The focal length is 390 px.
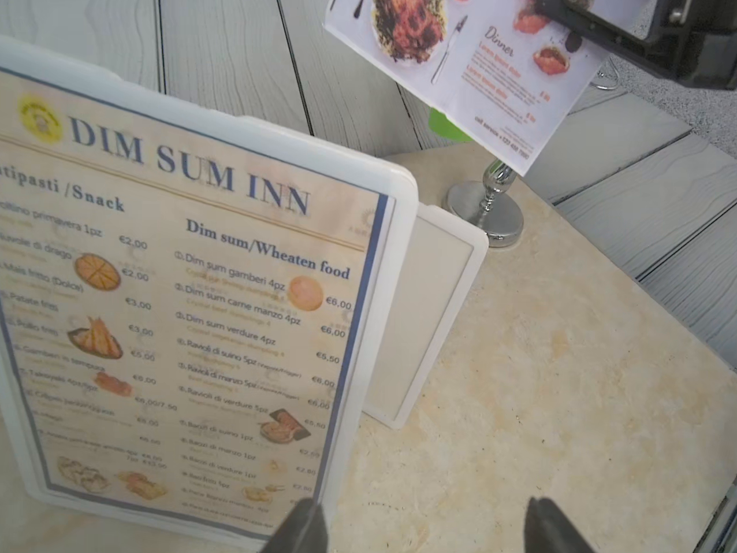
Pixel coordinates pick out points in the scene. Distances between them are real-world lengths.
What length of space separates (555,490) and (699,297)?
48.3 centimetres

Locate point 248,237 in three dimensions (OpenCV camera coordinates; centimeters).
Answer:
(-5.7, -1.7, 19.7)

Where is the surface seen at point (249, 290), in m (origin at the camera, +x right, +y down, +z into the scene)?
(-0.060, 0.008, 0.210)

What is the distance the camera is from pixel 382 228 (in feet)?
0.61

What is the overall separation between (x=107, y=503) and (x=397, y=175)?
1.042ft

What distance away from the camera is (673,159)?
0.61 metres

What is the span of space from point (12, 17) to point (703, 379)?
2.981 ft

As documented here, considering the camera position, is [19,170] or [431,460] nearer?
[19,170]

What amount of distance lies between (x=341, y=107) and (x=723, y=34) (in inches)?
21.77

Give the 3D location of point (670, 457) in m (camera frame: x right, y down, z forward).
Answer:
(0.371, 0.209, 0.427)

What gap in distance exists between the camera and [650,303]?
601mm

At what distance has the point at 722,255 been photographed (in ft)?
1.90

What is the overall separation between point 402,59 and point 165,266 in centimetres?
16.6

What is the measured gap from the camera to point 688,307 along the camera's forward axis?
631 millimetres

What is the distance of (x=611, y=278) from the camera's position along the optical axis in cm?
62.5

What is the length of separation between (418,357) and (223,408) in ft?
0.55

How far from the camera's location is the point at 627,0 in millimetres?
186

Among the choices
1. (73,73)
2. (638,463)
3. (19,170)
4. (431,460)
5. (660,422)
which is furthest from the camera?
(660,422)

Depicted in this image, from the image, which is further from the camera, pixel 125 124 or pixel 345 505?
pixel 345 505

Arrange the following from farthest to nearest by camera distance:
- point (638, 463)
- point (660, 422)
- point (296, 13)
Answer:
point (296, 13) > point (660, 422) > point (638, 463)

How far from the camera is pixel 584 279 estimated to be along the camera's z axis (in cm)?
61.2

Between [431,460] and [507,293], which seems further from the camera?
[507,293]

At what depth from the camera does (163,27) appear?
0.48 meters
